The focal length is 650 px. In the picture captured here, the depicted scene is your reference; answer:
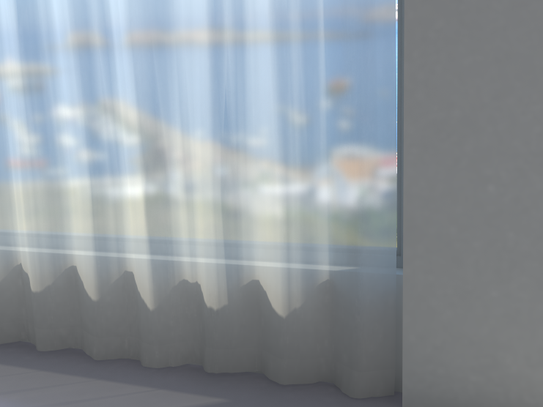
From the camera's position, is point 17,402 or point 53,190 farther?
point 53,190

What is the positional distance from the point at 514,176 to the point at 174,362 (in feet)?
5.48

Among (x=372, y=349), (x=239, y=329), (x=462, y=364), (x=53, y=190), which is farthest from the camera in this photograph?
(x=53, y=190)

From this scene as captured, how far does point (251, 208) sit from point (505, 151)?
102 cm

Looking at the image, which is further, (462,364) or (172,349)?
(172,349)

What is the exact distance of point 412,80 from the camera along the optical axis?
234cm

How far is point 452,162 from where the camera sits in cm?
233

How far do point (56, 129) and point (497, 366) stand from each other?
2168 mm

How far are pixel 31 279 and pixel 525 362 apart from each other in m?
2.25

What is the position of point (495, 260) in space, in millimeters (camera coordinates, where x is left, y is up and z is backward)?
(-788, -201, -2331)

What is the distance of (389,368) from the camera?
8.59 ft

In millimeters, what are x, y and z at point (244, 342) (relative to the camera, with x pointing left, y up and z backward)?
(120, -613, -2844)

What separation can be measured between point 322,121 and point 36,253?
1.56 m

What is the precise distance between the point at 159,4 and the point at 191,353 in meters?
1.55

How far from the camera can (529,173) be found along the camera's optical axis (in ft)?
7.39

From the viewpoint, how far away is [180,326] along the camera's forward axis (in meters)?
2.95

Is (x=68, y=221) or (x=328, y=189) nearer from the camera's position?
(x=328, y=189)

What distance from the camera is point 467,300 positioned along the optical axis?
2.39m

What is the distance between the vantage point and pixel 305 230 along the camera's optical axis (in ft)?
8.69

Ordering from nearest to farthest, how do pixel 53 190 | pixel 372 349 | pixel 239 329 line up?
1. pixel 372 349
2. pixel 239 329
3. pixel 53 190

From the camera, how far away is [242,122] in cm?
270

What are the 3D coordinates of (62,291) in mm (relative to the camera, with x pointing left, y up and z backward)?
(1038, -439, -3166)

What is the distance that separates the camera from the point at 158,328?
2924mm
